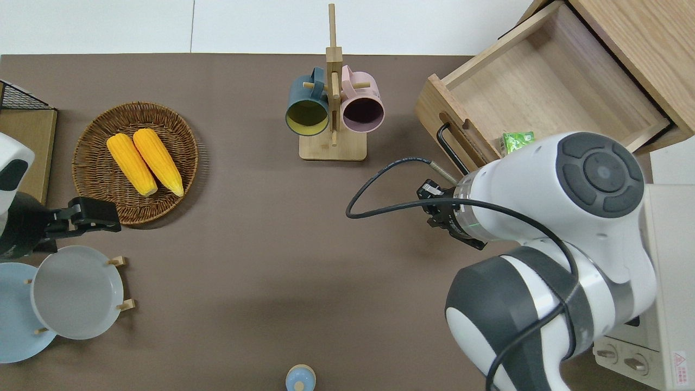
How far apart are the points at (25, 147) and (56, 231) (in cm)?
12.6
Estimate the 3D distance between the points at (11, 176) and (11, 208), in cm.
4.1
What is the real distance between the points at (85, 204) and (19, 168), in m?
0.088
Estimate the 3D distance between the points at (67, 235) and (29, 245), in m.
0.054
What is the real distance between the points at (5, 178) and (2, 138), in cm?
3.8
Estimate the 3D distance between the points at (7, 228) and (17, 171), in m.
0.060
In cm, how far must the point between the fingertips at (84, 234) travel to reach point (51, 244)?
4.3
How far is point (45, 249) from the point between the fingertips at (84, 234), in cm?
4.7
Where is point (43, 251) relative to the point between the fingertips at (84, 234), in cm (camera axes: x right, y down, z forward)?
-3.7, 2.0, -2.5
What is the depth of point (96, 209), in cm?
44.7
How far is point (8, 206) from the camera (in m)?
0.351
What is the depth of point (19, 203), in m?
0.380
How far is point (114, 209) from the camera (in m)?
0.478
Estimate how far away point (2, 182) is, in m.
0.339
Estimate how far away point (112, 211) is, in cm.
47.5
